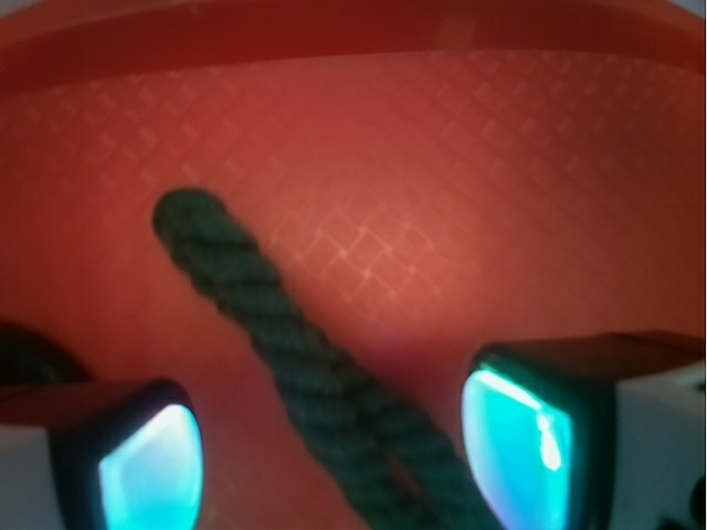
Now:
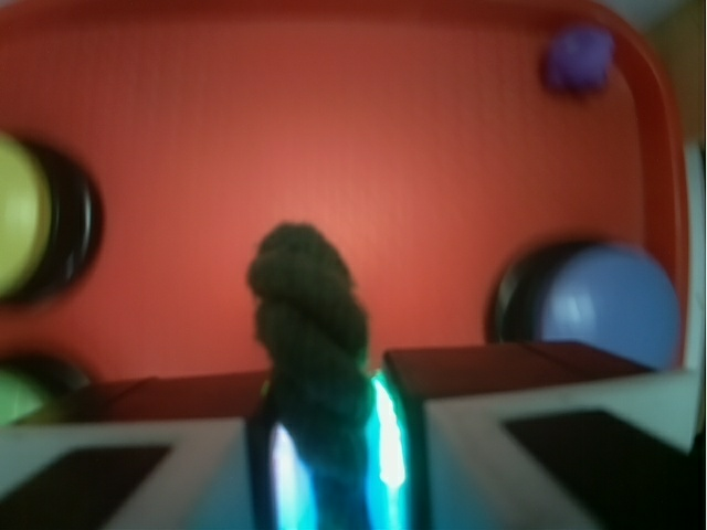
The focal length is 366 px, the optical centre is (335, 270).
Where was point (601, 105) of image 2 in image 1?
out of view
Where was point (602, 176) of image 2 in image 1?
out of view
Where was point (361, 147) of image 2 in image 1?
[556, 308]
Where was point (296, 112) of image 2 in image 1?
[442, 262]
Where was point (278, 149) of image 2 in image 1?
[420, 333]
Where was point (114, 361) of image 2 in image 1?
out of view
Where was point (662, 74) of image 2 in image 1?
out of view
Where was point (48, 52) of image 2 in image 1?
out of view
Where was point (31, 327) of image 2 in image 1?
out of view
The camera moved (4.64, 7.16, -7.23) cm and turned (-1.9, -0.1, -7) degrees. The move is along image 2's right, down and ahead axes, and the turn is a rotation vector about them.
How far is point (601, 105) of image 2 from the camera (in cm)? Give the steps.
Same point in image 1: out of view, so can't triangulate
Estimated depth ~ 17.3 cm
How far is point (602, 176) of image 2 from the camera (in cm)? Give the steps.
Same point in image 1: out of view, so can't triangulate
Estimated depth ~ 17.4 cm
